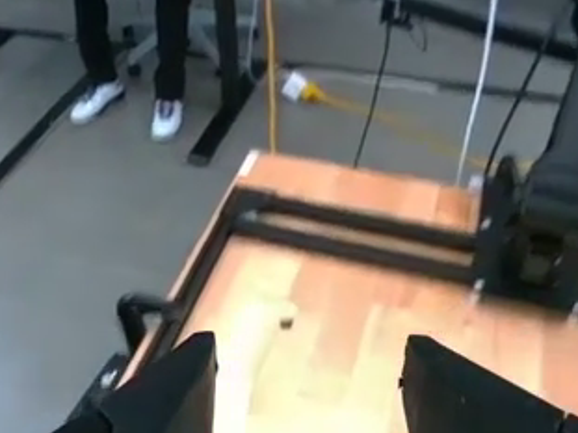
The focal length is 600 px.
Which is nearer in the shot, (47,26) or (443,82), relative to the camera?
(443,82)

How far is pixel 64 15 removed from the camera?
313.4cm

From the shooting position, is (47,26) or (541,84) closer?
(541,84)

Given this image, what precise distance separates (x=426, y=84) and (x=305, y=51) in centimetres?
58.0

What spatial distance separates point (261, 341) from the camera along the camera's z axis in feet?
2.17

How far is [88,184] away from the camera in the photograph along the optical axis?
215.2cm

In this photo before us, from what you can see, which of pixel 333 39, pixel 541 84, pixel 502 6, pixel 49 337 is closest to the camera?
pixel 502 6

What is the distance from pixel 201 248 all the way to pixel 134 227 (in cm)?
131.3

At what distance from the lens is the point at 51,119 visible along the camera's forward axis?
96.43 inches

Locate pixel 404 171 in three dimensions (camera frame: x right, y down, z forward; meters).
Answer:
(0.407, -0.156, 2.193)

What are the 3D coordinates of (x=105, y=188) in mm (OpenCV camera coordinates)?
(-663, -99, 2134)

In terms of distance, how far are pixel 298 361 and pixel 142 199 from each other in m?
1.56

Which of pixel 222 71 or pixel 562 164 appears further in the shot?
pixel 222 71

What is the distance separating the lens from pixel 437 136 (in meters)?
2.35

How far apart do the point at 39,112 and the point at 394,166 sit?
4.843 ft

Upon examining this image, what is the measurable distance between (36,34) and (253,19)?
1.16 meters

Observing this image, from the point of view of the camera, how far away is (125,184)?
2152 mm

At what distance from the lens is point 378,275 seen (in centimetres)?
73.4

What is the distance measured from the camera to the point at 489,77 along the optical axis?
8.683ft

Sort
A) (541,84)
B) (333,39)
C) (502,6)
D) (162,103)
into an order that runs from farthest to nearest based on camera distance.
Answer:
(333,39) → (541,84) → (162,103) → (502,6)

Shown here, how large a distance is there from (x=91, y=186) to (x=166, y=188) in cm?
27.4

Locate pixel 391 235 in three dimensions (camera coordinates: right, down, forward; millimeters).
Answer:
(128, 25, 773)

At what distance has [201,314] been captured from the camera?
0.69m
